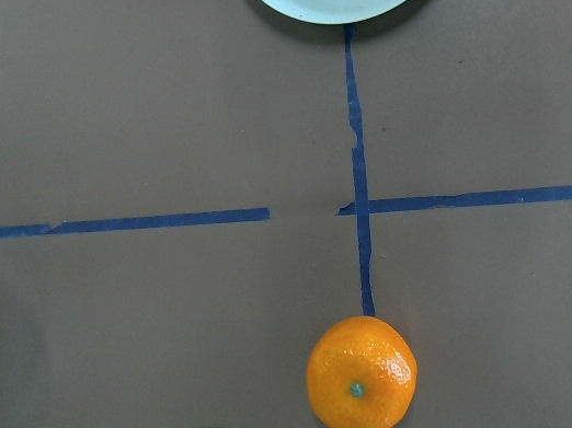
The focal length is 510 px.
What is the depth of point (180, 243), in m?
0.41
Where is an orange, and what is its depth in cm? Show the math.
Location: (361, 372)
Edge pixels: (307, 372), (416, 372)
Apparent size = 416 − 307 = 109 px
Actual size ≈ 7.2 cm
Distance = focal length × actual size / apparent size = 510 × 7.2 / 109 = 33.7 cm
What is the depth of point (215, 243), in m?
0.40
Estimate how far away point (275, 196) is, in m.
0.40
